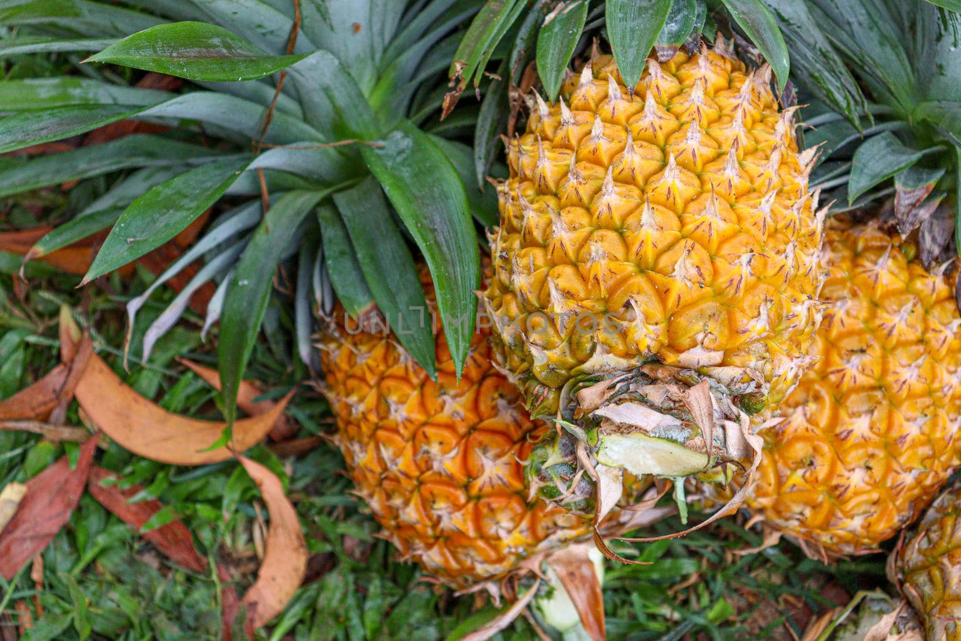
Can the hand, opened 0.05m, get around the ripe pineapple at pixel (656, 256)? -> No
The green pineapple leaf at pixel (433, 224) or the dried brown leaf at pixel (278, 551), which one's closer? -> The green pineapple leaf
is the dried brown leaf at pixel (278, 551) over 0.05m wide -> No
